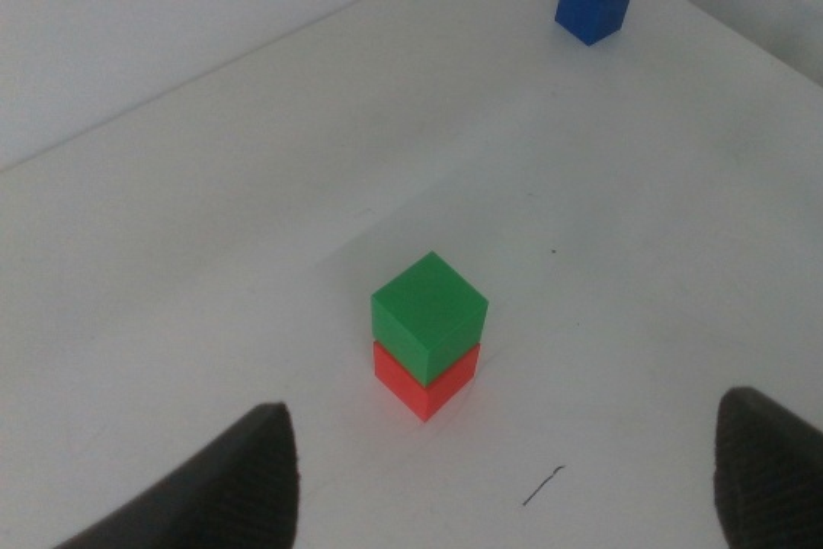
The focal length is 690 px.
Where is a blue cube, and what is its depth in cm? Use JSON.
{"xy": [587, 23], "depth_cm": 71.6}
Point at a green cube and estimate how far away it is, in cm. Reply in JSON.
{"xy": [429, 305], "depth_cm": 39.7}
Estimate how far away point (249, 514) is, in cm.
9.8
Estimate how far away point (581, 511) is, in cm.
45.9
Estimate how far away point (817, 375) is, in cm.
52.5
